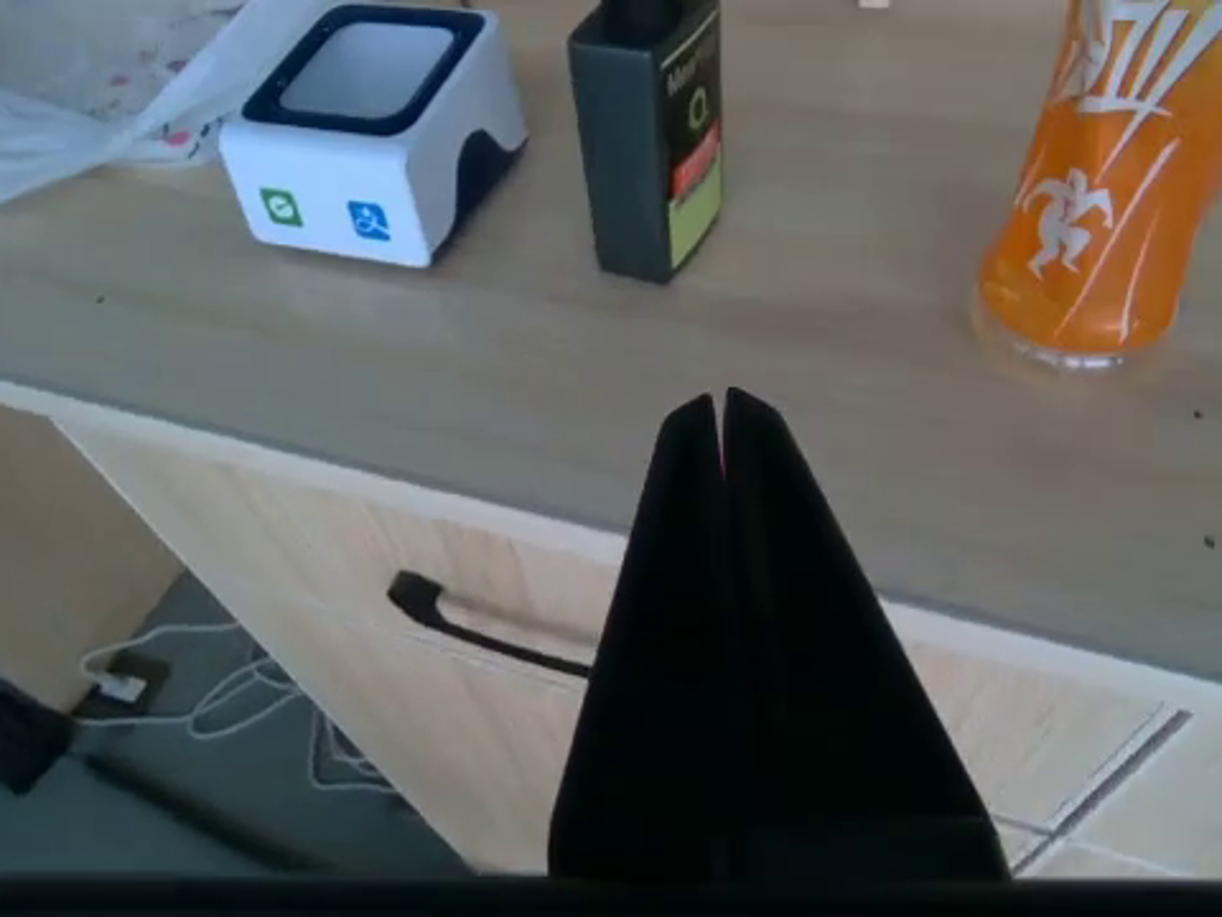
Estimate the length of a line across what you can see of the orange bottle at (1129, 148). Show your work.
True size ≈ 5.6 cm
Opposite edges: (1043, 105), (1216, 192)
Size in pixels = √((1216 - 1043)² + (192 - 105)²) = 194 px
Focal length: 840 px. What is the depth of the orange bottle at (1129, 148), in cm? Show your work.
Distance = focal length · true size / size in pixels = 840 · 5.6 / 194 = 24.2 cm
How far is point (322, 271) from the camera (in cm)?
38.5
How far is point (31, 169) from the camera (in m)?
0.42
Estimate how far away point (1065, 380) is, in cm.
30.9
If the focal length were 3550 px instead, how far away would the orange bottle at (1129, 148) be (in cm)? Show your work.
Distance = focal length · true size / size in pixels = 3550 · 5.6 / 194 = 102.5 cm
